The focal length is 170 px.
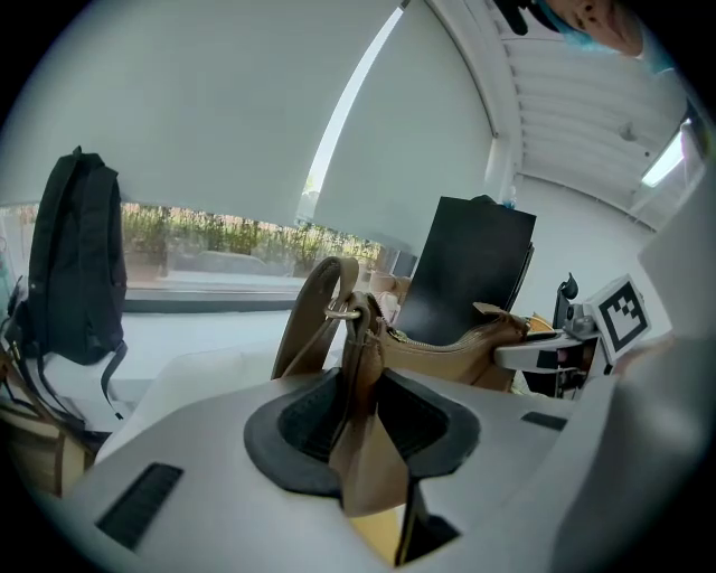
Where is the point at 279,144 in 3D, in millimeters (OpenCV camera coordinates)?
(-242, -426, 397)

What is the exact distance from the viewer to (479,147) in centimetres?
119.1

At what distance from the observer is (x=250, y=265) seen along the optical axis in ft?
2.579

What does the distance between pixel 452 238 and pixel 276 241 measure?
0.822 metres

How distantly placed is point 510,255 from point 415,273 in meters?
0.353

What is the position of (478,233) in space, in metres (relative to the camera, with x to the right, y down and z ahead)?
(0.414, -0.177, 0.498)

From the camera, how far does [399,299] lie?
85.2cm

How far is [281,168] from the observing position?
1.444ft

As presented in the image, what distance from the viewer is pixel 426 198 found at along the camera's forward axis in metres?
0.928

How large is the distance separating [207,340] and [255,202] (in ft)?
1.492

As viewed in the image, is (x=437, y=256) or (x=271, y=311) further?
(x=271, y=311)

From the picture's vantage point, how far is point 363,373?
0.306 feet

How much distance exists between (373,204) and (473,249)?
446 millimetres

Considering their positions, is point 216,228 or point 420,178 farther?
point 420,178

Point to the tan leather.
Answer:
[364, 442]

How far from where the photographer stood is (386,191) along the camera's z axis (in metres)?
0.713

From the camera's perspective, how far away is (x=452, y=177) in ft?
3.381

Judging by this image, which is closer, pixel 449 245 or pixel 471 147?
pixel 449 245
